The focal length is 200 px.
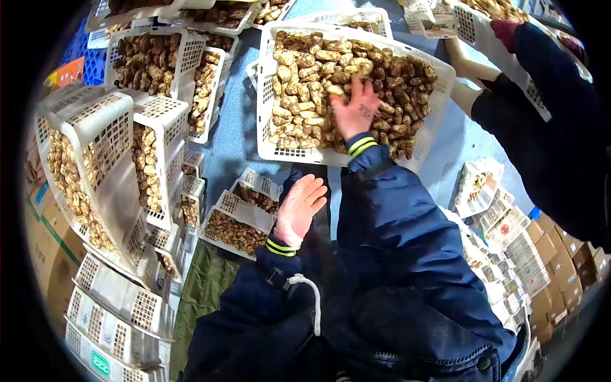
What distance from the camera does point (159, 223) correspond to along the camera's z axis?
0.420 m

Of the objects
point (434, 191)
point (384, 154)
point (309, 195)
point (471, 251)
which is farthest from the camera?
point (434, 191)

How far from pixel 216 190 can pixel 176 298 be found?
79.6 centimetres

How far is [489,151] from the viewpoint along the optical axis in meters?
1.019

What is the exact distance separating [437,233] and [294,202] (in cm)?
26.9

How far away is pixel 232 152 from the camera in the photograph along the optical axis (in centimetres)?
100.3

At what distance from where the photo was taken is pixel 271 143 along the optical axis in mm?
519

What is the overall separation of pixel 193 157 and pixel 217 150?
14.8 cm

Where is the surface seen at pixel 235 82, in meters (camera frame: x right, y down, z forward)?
(-0.396, -0.508, 0.755)

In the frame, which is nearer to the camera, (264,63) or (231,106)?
(264,63)

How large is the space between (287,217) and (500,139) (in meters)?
0.746

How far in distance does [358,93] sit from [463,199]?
4.577 ft

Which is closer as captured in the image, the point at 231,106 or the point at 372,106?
the point at 372,106

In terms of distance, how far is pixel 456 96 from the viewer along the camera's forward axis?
2.180ft

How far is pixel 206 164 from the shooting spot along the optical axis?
3.383ft

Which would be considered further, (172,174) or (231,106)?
(231,106)

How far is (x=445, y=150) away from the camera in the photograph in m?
1.048

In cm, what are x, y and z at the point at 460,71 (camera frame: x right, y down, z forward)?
(69.3, -59.2, 64.0)

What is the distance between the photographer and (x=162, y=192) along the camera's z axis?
34.1 centimetres

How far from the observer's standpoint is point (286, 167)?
1.154 m

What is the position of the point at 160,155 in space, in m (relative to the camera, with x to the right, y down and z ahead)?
(-0.308, -0.069, 0.280)

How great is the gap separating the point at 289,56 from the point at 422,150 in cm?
44.9

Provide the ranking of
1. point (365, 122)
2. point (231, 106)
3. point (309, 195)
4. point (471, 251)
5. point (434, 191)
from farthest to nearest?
point (434, 191), point (471, 251), point (231, 106), point (309, 195), point (365, 122)
